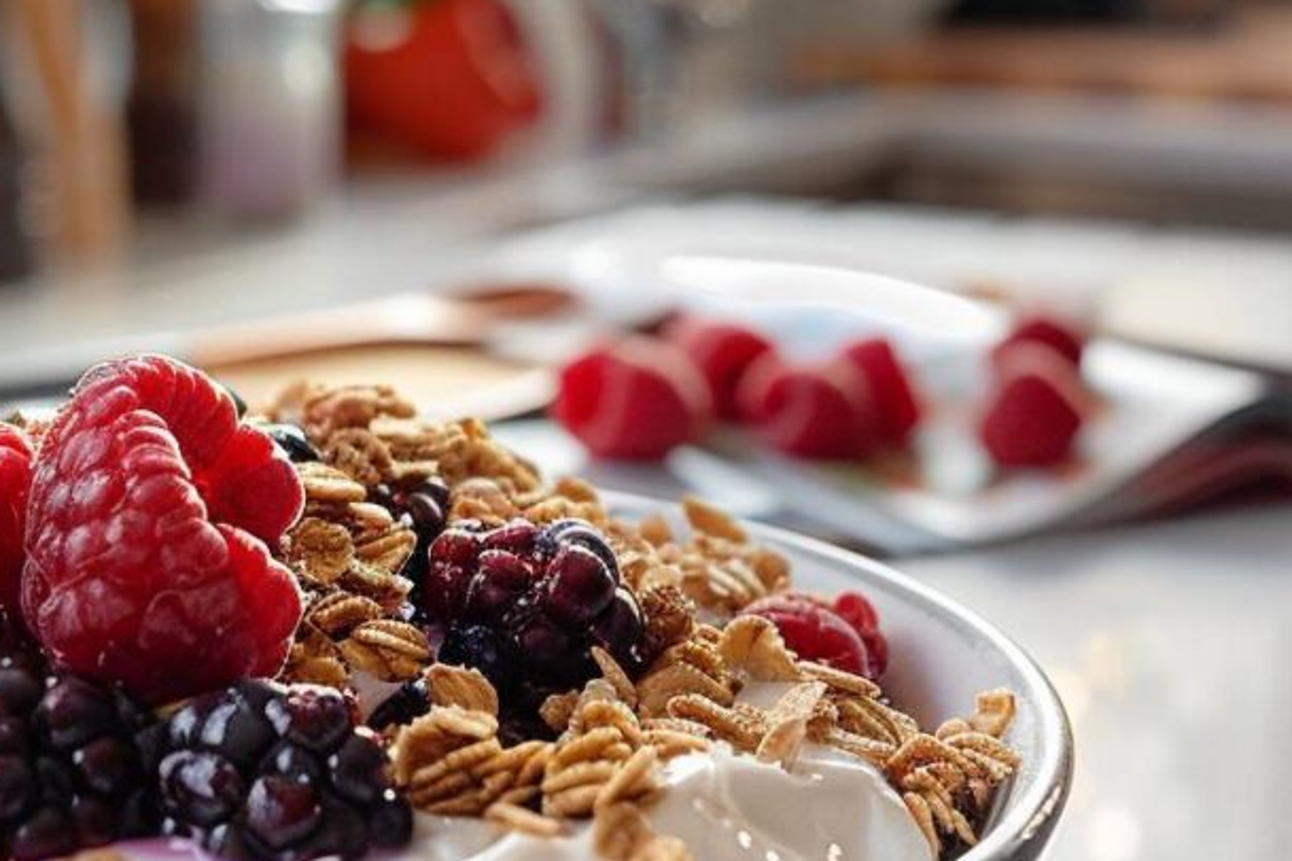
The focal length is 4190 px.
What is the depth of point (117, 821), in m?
0.332
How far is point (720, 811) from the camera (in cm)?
33.9
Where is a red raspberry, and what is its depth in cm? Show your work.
Location: (158, 535)
Endpoints: (132, 357), (183, 696)
Size in pixels = √((183 - 132)² + (696 - 357)²) = 343 px
Real size ≈ 2.8 cm
Distance from the camera = focal length · real size / size in pixels = 4190 · 2.8 / 343 = 34.2 cm
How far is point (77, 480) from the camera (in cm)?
34.2
